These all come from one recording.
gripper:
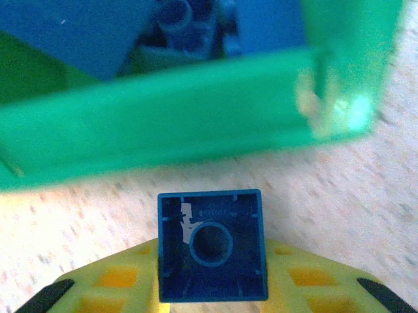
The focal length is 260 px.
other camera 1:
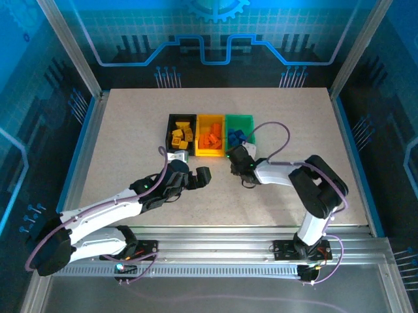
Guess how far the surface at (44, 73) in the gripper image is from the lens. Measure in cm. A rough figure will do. 10 centimeters.
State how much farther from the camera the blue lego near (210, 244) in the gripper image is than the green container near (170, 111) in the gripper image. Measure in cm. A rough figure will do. 2 centimeters.
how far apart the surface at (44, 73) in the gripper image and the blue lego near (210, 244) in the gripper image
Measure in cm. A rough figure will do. 9 centimeters.
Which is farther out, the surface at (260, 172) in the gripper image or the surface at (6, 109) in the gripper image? The surface at (260, 172) in the gripper image.
